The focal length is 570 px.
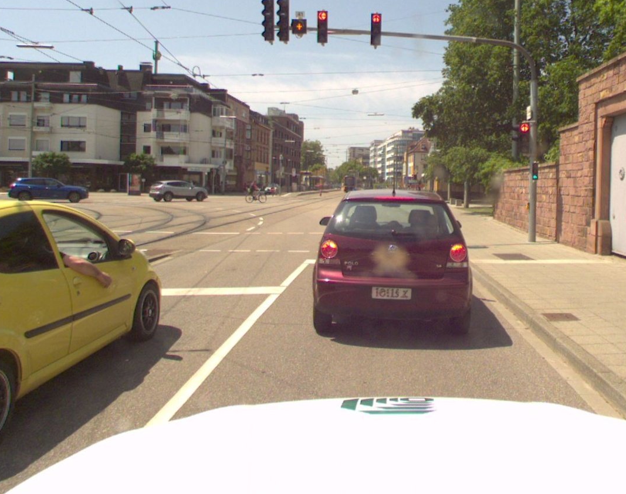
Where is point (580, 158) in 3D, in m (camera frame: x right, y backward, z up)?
(6.17, -12.30, 1.99)

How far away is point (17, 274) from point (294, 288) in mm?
4736

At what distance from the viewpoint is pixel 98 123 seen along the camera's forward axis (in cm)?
6876

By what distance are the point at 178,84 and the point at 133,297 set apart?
7470 cm

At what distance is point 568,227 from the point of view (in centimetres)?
1337

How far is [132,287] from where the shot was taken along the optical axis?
550cm

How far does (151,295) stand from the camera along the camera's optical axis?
5.93 m

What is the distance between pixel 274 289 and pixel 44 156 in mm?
62301

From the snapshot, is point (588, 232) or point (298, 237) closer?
point (588, 232)

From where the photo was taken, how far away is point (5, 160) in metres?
67.2

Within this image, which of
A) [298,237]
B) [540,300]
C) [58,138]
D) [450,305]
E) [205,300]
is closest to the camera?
[450,305]

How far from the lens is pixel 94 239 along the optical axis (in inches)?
224

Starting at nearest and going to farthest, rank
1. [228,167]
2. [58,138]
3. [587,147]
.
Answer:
1. [587,147]
2. [58,138]
3. [228,167]

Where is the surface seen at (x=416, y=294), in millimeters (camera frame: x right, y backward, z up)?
(1026, -5479, -444)

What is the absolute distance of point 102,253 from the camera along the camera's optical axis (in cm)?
530

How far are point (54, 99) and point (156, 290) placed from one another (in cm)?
7014

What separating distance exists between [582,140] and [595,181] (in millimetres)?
1136

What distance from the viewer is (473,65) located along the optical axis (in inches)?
893

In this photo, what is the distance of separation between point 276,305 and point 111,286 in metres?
2.45

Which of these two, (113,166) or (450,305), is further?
(113,166)

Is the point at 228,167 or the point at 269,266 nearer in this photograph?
the point at 269,266

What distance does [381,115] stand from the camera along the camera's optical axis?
57.3 metres

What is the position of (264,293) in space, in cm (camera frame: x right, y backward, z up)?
(-60, -793, -60)
